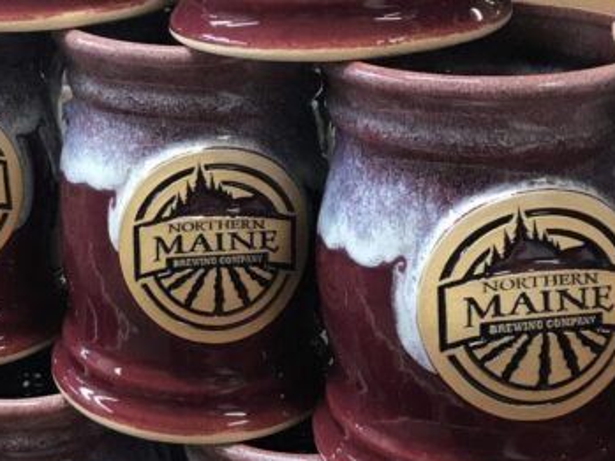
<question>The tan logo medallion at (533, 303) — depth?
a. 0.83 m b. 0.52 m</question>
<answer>b.</answer>
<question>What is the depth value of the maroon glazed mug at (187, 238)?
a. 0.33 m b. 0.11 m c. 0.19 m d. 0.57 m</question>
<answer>d.</answer>
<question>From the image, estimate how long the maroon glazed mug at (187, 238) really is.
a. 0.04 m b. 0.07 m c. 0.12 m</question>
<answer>c.</answer>
